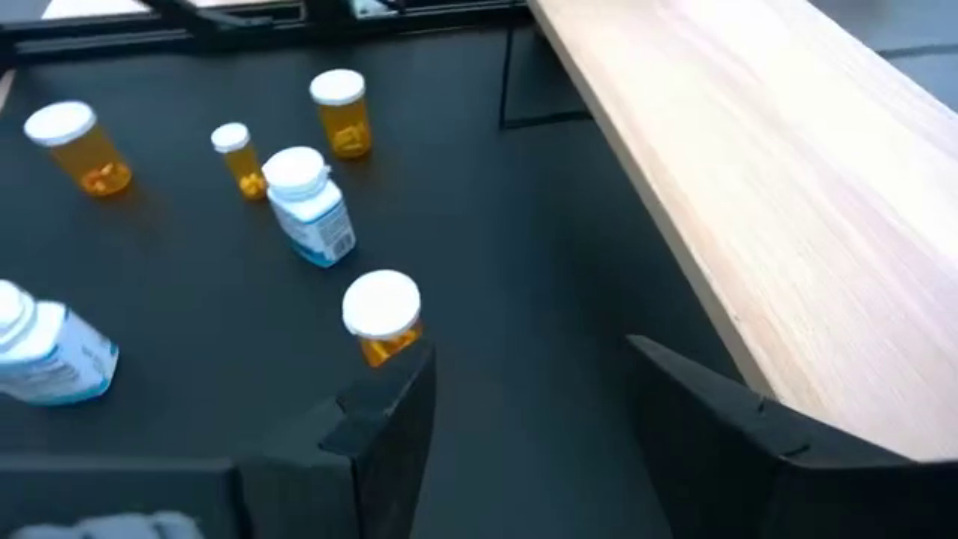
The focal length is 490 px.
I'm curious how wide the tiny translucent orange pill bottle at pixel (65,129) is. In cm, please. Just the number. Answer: 4.5
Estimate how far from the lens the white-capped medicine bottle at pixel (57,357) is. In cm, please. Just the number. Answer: 27.9
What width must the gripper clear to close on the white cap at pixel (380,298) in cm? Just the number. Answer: 4.4
